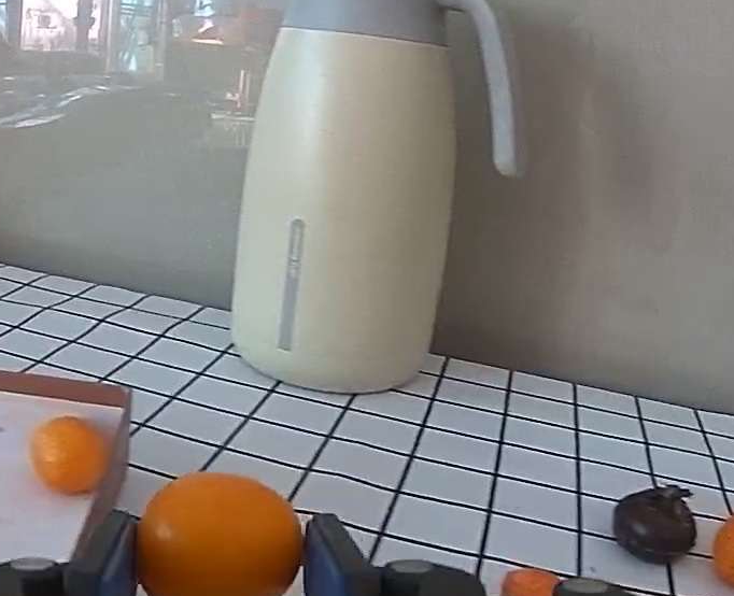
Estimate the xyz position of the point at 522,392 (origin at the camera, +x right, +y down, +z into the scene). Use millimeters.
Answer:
(108, 63, 545)

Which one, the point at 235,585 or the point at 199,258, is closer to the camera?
the point at 235,585

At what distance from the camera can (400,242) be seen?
480 mm

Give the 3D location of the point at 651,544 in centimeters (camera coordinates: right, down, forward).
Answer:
(14.1, 11.5, 35.8)

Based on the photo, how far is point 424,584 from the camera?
0.096m

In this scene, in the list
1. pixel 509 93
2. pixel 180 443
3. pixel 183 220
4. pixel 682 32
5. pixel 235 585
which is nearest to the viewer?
pixel 235 585

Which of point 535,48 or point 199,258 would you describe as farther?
point 199,258

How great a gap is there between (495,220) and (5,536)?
1.352 ft

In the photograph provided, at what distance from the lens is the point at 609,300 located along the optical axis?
1.926ft

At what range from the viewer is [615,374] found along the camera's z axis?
0.598 m

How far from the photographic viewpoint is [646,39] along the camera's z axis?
536 mm

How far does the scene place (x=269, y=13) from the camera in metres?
0.593

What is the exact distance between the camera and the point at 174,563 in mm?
127

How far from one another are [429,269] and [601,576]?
223 millimetres

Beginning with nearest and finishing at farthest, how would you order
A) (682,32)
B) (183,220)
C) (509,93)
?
(509,93)
(682,32)
(183,220)

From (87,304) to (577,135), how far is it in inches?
15.18

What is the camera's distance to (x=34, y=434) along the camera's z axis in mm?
344

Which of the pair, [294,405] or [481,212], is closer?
[294,405]

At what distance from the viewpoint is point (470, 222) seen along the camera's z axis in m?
0.597

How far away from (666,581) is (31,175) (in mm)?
601

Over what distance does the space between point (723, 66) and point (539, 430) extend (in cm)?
29.5

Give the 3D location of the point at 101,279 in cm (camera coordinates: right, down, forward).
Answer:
(-23.1, -1.8, 67.8)

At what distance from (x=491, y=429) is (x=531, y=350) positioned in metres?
0.140
